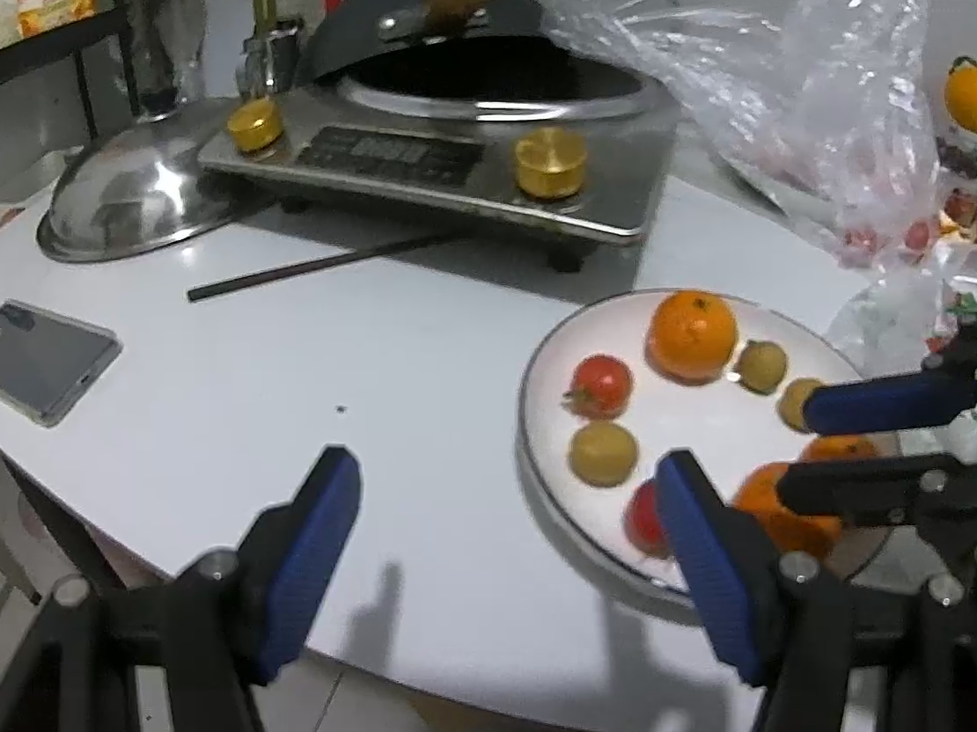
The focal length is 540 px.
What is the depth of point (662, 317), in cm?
25.1
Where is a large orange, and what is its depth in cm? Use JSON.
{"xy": [694, 331], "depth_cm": 24.0}
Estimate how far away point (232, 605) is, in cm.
6.8
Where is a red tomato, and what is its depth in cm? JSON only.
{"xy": [601, 386], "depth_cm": 22.9}
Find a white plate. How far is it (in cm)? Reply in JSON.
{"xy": [733, 427], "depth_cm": 23.7}
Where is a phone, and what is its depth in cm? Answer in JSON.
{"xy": [39, 359], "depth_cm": 24.7}
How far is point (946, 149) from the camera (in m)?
0.476
